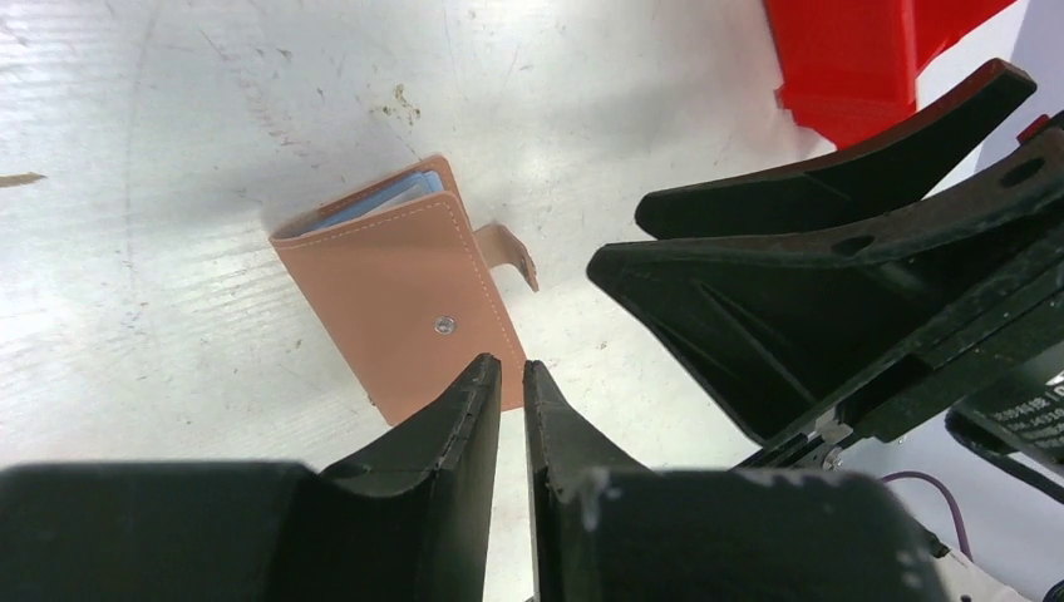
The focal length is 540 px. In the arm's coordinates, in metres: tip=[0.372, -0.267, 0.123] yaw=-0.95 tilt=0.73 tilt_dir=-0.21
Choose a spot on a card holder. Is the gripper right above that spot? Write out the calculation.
Card holder: at (385, 256)
Where the gripper would land: (409, 284)
Offset right in the image ~ -0.007 m
Offset up in the image ~ 0.012 m
Image right, in the arm's axes = (cos(yaw), sin(yaw)) = (cos(-0.95), sin(-0.95)) = (0.582, -0.813)
Image up, in the arm's axes = (-sin(yaw), cos(yaw)) = (0.813, 0.582)
Move = offset right * image right + offset up * image up = -0.007 * (0.582, -0.813) + 0.012 * (0.813, 0.582) = (0.006, 0.013) m
Target = tip + move = (0.372, -0.267) + (0.006, 0.013) = (0.378, -0.254) m
Length of the move = sqrt(0.006**2 + 0.013**2) = 0.014 m
Lined up (within 0.02 m)? 0.014 < 0.02, so yes
